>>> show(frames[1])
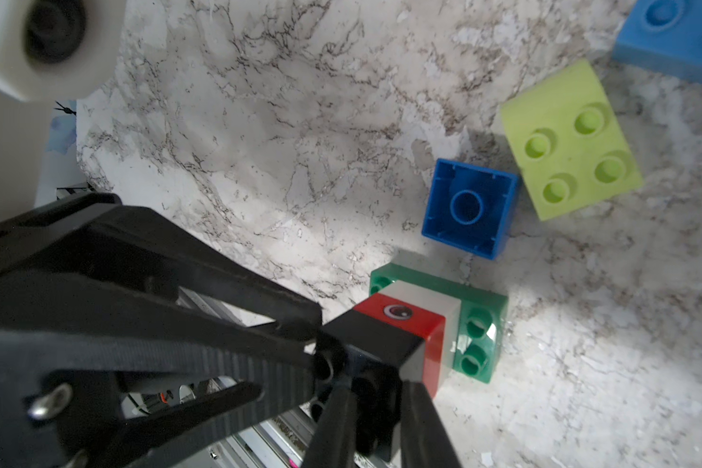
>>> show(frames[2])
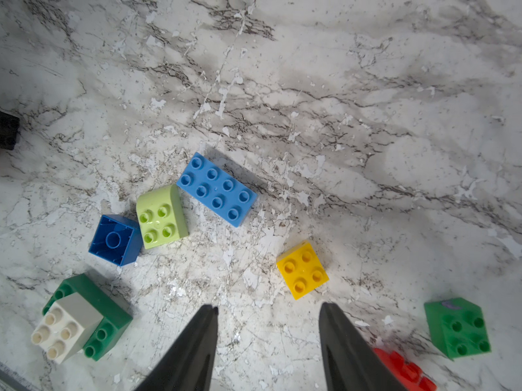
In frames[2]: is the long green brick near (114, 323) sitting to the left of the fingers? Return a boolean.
true
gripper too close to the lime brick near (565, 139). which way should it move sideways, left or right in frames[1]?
left
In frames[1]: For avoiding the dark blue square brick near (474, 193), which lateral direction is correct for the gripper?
left
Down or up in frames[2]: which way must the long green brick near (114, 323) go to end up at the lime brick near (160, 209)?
up
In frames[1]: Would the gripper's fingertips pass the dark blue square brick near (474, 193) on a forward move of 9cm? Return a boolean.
true
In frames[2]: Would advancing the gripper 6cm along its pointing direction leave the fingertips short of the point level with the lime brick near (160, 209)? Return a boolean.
true
